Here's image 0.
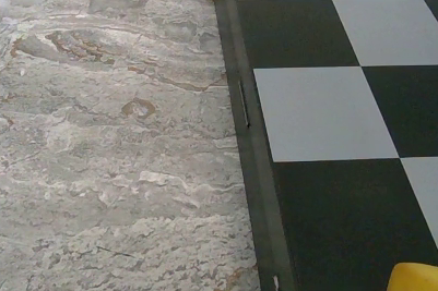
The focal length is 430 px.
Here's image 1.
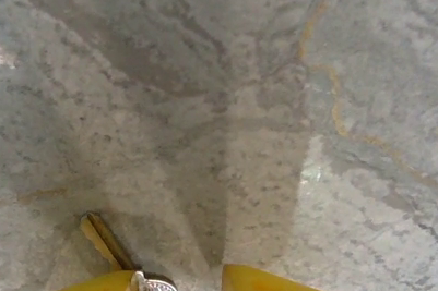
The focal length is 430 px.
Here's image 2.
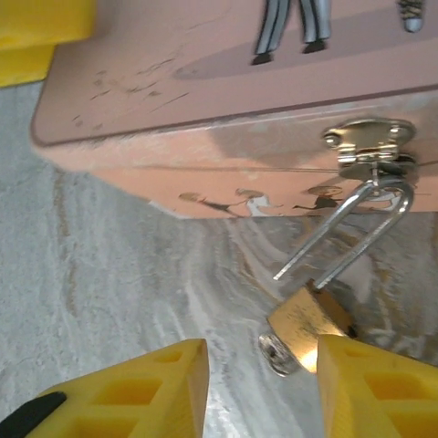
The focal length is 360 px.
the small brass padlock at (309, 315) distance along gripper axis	4.2 centimeters
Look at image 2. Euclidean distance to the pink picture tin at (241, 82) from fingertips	7.2 centimeters
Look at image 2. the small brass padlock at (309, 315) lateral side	Right
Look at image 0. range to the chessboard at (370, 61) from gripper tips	11.3 centimeters
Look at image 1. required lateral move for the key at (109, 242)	Left
